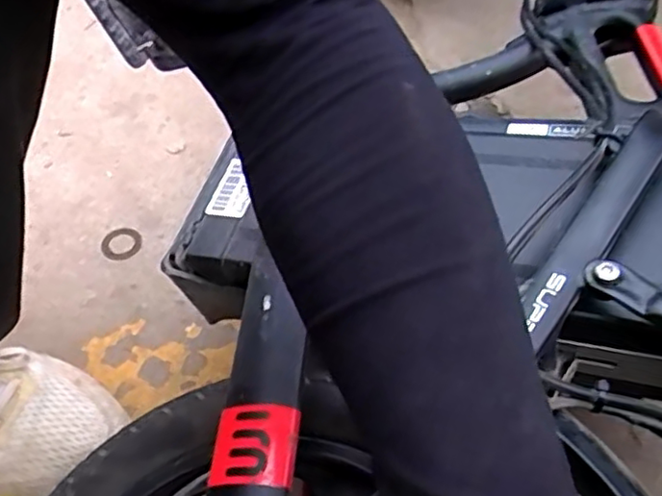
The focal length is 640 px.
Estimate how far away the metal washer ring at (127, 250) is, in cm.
61.0
